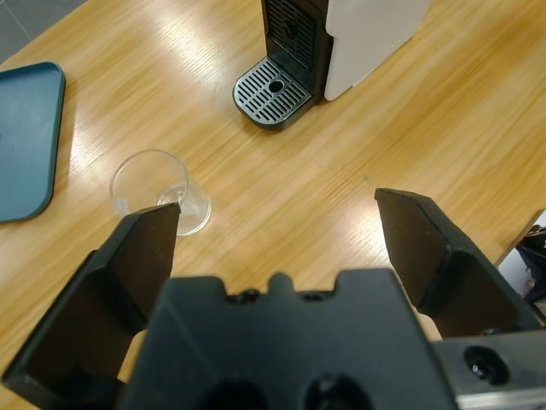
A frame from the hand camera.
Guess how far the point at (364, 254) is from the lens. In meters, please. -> 0.291 m.
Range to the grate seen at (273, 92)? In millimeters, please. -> Approximately 314 mm.
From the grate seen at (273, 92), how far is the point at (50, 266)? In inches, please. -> Just about 13.5 in.
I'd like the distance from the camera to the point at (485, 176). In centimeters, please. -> The point at (485, 176) sits about 30.5 cm away.
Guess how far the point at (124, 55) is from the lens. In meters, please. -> About 0.369 m from the camera.
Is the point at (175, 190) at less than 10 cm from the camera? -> no
